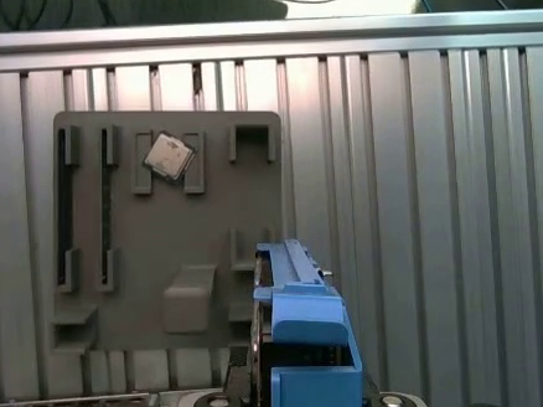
nearer the camera? the small processor chip or the disk
Reply in plain English.
=> The disk is nearer.
Estimate the real-world distance between the disk at (x=305, y=340) and the small processor chip at (x=170, y=155). Reply in plain English.
=> That's roughly 34.2cm.
Jaw opening for the small processor chip? Reply in plain English.
=> Looks like 3.6cm.
